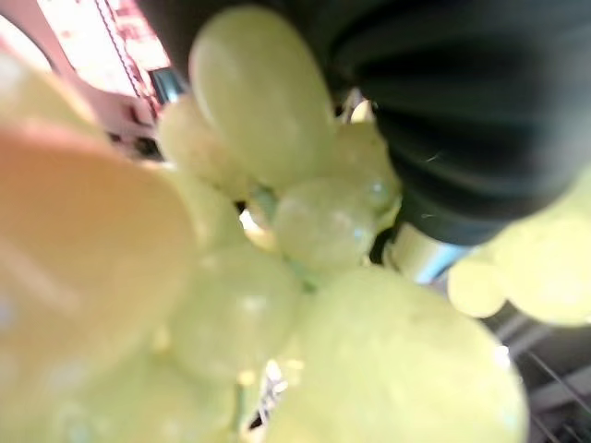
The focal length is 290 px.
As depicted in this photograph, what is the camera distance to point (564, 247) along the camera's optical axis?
0.07 meters

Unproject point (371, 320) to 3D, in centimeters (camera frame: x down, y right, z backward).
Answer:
(1.9, 1.6, -6.5)

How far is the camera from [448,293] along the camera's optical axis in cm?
10.9

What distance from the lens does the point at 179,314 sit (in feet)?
0.20

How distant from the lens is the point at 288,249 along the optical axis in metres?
0.07

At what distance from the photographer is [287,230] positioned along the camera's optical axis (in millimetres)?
72

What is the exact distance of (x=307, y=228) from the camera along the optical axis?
2.76 inches

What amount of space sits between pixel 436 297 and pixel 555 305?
3.5 centimetres

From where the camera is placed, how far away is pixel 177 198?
0.06 meters

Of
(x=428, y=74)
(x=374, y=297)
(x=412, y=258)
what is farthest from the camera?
(x=412, y=258)

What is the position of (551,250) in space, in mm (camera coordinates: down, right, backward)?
(3, 63, -72)

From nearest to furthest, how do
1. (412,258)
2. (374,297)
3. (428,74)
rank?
(428,74), (374,297), (412,258)

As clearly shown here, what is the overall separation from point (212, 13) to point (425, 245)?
0.07 metres

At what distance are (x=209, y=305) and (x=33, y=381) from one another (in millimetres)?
29

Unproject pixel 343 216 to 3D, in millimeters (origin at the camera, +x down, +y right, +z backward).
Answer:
(-5, 10, -68)

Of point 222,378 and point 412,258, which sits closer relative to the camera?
point 222,378

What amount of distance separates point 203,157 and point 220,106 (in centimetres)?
1.3

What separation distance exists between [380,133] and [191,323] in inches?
2.28

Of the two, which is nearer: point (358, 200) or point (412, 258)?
point (358, 200)

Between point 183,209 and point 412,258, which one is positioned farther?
point 412,258

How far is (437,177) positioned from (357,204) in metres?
0.02

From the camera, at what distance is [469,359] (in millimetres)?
61

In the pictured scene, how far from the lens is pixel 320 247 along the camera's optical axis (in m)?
0.07
